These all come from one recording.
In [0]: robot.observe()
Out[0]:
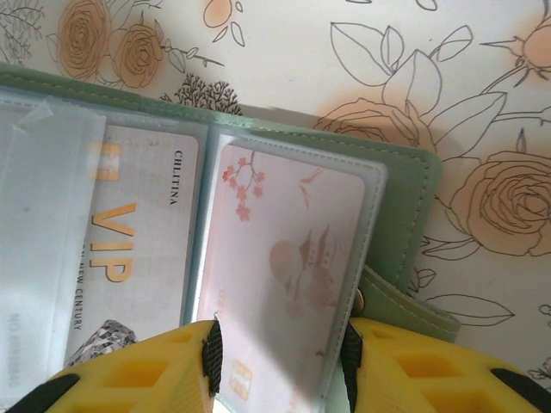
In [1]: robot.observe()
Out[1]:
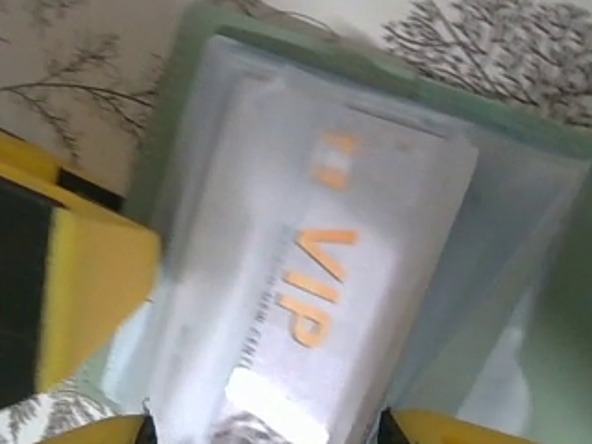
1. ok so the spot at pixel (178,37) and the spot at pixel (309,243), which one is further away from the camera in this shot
the spot at pixel (178,37)
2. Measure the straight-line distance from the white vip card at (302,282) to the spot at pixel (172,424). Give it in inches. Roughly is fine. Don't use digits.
two inches
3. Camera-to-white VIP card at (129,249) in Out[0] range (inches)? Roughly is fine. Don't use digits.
four inches
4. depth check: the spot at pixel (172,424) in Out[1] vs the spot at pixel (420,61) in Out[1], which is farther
the spot at pixel (172,424) in Out[1]
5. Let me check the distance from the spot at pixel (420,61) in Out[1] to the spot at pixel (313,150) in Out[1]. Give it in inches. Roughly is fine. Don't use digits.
one inch
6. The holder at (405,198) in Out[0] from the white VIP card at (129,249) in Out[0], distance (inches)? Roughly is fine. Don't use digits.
three inches
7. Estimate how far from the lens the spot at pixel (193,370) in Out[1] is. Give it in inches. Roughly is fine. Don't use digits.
seven inches
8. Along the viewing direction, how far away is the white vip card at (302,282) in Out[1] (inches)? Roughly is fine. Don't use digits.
six inches
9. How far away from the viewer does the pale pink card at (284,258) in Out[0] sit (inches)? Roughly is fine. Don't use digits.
four inches
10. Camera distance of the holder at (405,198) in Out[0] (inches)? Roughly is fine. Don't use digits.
four inches
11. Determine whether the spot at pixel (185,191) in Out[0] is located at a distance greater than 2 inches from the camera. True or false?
true
